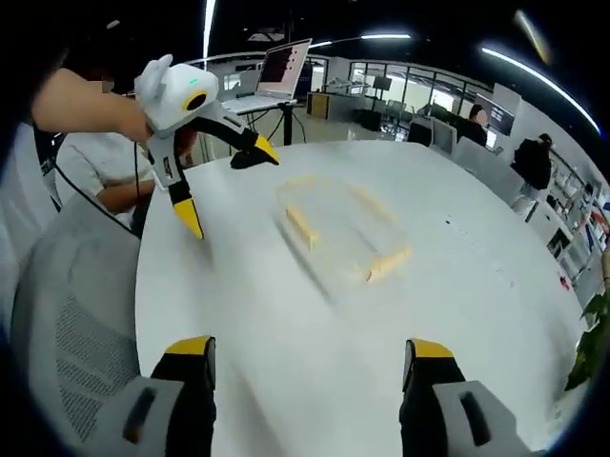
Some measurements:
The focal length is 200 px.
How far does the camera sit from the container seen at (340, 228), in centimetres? 32.4 cm
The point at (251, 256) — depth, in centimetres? 27.5 cm
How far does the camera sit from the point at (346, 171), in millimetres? 482 mm
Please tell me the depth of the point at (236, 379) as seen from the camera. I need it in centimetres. 16.0 cm
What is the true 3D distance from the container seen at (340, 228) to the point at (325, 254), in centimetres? 6.4 cm
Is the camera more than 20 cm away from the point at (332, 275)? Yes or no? yes
